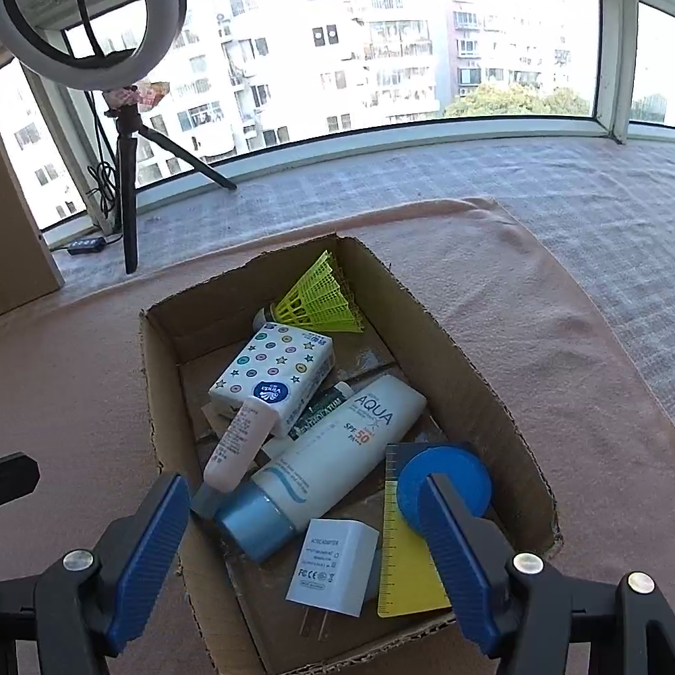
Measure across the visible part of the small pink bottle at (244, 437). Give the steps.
Real size ≈ 5.5 cm
Edges: (213, 489), (265, 403)
Size in pixels = √((265 − 213)² + (489 − 403)²) = 100 px
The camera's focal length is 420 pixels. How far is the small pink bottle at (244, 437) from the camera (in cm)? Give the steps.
Depth = focal length × real size / size in pixels = 420 × 5.5 / 100 = 23.1 cm
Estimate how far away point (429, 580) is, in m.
0.182
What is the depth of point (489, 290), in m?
0.330
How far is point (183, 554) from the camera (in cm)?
17.7
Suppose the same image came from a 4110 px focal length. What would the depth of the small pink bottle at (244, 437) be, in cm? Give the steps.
Depth = focal length × real size / size in pixels = 4110 × 5.5 / 100 = 226.1 cm
